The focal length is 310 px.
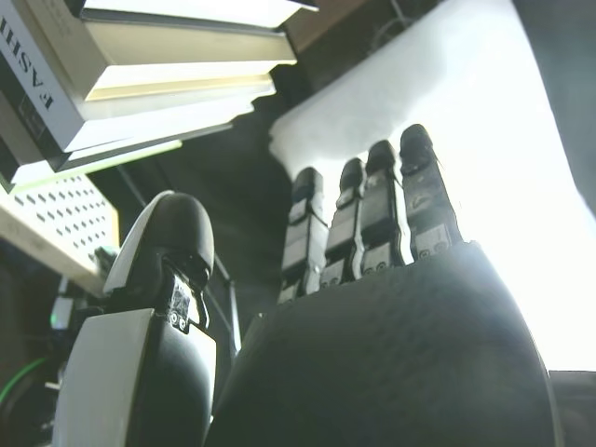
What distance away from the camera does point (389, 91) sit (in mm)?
654

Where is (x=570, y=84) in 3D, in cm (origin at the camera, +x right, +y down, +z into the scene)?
(43.2, -26.4, 51.6)

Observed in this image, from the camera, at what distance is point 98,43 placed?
0.434 ft

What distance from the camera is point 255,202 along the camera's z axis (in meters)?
1.078

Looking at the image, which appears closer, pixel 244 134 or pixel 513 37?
pixel 513 37

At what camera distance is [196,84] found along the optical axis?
20.7 centimetres

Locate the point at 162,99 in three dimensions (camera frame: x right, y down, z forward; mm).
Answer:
(-95, -84, 186)

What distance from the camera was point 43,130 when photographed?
0.571 ft

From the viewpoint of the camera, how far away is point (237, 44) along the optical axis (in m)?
0.205

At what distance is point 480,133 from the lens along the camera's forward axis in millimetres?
624

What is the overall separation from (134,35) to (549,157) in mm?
704

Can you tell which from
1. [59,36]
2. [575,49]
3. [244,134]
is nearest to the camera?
[59,36]

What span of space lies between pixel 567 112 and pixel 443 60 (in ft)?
0.789

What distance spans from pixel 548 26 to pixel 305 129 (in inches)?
21.17

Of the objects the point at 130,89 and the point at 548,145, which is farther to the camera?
the point at 548,145

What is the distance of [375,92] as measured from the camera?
66.9 centimetres

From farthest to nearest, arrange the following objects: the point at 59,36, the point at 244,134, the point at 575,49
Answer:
the point at 244,134
the point at 575,49
the point at 59,36

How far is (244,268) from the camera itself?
104.5 centimetres

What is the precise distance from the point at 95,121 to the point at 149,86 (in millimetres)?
40

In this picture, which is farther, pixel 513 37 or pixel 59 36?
pixel 513 37

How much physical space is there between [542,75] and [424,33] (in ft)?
0.719

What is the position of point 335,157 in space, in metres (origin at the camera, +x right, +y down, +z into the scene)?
(0.046, -0.219, 0.837)

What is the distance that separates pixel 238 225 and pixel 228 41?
884mm
